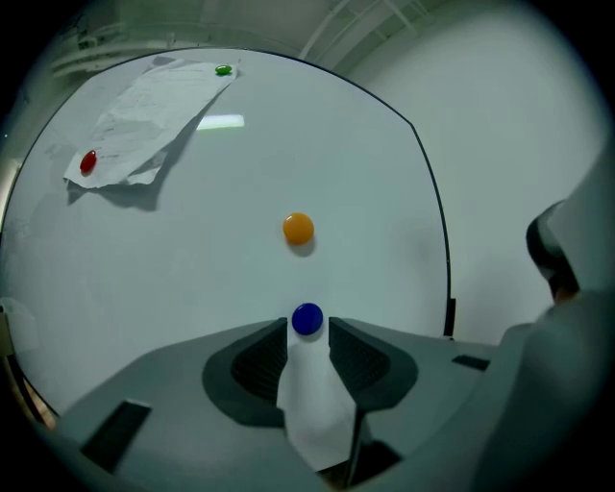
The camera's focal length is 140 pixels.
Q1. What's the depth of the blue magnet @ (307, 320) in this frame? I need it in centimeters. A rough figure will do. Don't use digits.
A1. twelve centimetres

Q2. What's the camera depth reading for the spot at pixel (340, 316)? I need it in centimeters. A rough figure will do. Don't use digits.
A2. fourteen centimetres

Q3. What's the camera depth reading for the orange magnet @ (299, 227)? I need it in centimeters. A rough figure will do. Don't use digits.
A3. thirteen centimetres

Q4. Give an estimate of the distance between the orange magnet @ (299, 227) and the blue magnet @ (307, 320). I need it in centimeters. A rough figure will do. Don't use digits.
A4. eight centimetres

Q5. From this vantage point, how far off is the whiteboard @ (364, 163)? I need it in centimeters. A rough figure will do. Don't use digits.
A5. nineteen centimetres

